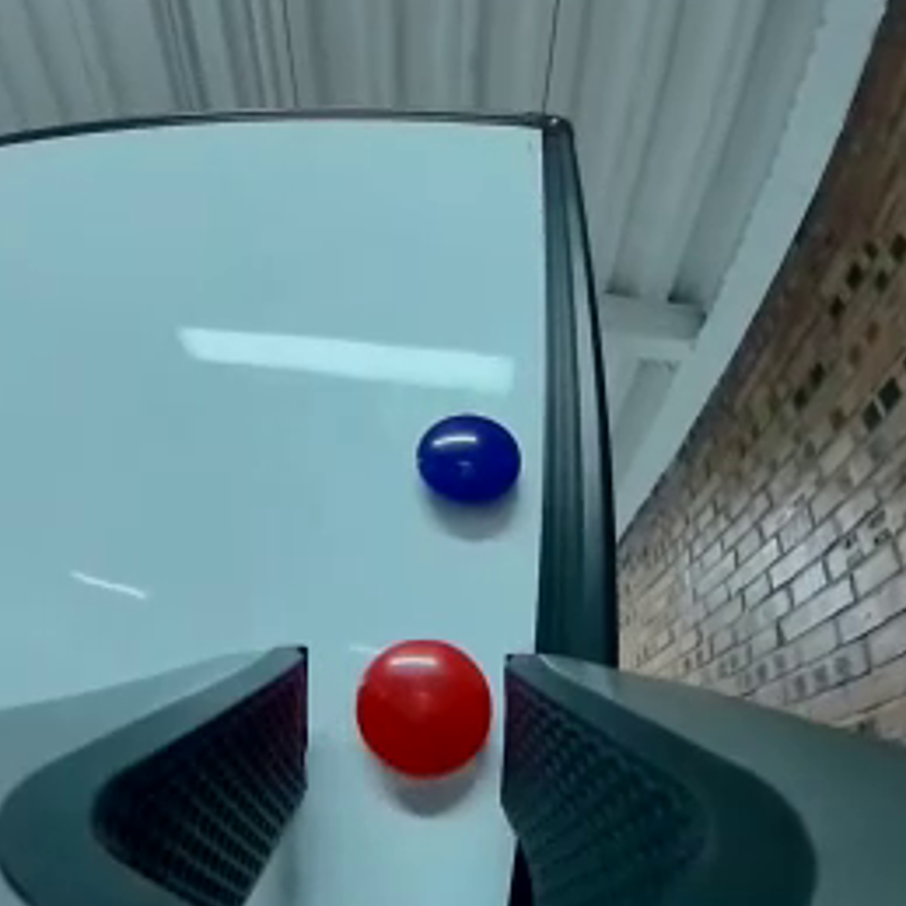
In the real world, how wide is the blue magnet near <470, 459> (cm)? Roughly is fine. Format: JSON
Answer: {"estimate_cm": 3}
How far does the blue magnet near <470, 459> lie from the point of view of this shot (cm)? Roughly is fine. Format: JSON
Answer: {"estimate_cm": 14}
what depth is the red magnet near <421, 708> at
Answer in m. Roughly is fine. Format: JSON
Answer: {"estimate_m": 0.10}
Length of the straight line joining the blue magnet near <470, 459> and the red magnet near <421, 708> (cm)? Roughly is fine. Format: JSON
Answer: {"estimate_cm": 7}
